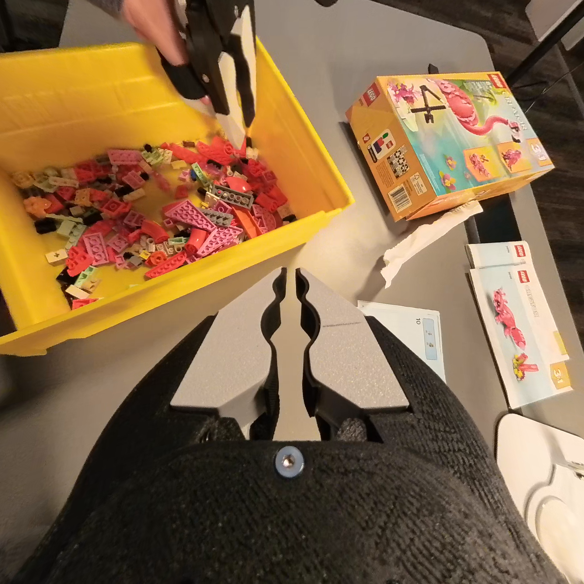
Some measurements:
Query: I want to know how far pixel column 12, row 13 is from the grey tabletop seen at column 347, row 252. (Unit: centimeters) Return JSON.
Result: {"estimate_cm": 184.8}
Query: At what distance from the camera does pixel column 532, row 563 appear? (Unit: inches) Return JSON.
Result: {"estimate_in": 1.6}
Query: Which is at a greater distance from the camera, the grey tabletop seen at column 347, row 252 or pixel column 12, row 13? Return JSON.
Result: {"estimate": "pixel column 12, row 13"}
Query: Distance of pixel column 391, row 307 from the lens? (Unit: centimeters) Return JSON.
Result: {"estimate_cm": 32.9}
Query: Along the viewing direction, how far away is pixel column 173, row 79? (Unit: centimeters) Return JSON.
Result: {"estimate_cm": 21.9}
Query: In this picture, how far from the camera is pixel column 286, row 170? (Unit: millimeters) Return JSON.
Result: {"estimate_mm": 295}
